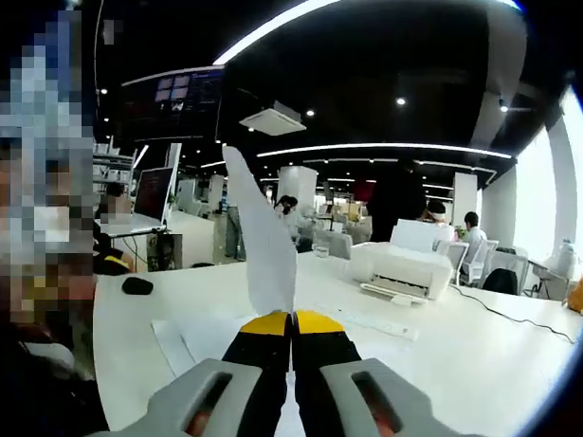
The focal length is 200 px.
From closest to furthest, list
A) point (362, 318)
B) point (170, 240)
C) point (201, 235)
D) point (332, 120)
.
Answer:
point (362, 318)
point (170, 240)
point (201, 235)
point (332, 120)

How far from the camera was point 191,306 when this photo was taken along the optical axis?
1.381 feet

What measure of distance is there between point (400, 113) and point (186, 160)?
561.3 cm

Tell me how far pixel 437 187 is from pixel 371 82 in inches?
160.77

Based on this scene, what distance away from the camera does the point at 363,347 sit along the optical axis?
336 mm

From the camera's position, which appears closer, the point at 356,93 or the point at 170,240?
the point at 170,240

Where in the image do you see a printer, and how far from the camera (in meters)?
(404, 266), 0.645 meters

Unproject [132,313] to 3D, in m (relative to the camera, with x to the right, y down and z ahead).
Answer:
(-0.368, 0.217, 0.308)

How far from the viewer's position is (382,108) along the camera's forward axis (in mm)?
2676

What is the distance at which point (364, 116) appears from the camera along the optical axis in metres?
3.056

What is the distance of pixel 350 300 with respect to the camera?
574mm

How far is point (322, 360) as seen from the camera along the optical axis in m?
0.062

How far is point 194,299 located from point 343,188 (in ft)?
17.116

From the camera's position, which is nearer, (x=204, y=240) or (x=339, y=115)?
(x=204, y=240)

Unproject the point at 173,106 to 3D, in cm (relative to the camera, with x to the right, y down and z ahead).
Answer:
(-50.3, -48.3, 64.4)

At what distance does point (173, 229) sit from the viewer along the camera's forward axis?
5.762 ft

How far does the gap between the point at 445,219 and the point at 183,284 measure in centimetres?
236.4

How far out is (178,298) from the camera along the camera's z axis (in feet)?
1.455
